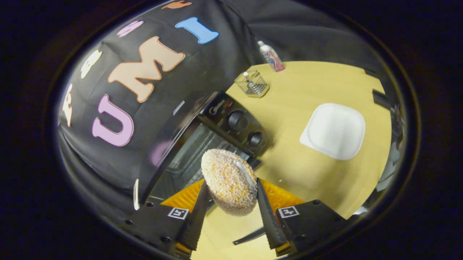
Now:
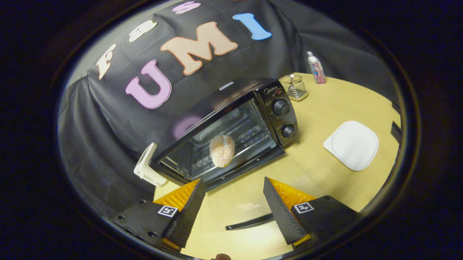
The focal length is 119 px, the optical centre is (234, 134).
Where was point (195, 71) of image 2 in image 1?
[148, 96]
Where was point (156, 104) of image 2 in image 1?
[125, 141]
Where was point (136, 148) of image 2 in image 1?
[127, 185]
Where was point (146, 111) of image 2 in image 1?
[119, 149]
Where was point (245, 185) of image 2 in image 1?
hidden
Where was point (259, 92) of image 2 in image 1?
[204, 115]
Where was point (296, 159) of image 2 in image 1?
[274, 163]
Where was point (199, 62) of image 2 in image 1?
[150, 84]
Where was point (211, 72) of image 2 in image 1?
[165, 91]
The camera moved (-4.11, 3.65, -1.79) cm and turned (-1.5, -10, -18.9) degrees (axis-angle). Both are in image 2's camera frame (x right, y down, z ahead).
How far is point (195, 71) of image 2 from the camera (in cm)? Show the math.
In image 1: (148, 96)
Lens distortion: too large to triangulate
Depth by eye ~ 53.8 cm
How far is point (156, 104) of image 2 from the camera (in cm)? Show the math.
In image 1: (125, 141)
Lens distortion: too large to triangulate
Depth by eye ~ 59.7 cm
